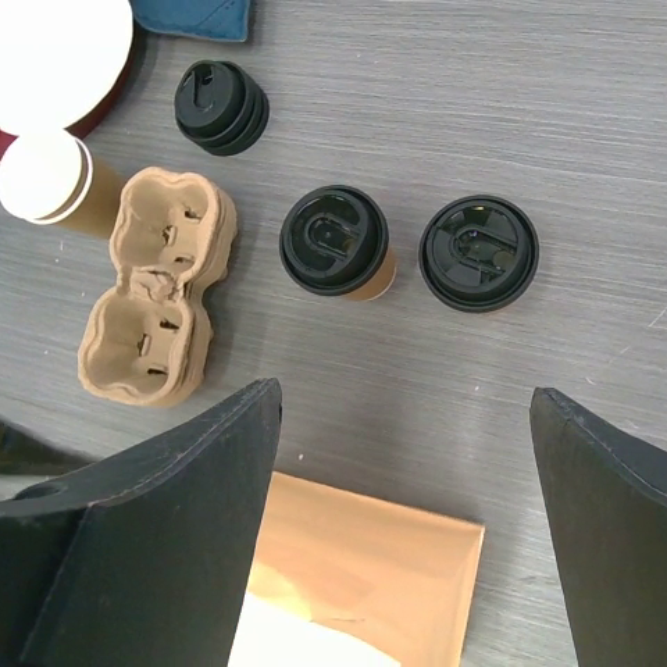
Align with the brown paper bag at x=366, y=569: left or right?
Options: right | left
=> left
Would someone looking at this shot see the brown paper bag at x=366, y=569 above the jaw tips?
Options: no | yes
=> no
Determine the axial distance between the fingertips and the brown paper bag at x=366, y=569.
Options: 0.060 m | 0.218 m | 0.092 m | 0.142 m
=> 0.060 m
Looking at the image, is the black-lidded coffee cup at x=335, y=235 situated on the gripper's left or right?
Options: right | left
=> left
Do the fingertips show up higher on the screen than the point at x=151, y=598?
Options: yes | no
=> yes
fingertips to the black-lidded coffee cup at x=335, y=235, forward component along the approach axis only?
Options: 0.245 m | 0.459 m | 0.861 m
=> 0.245 m
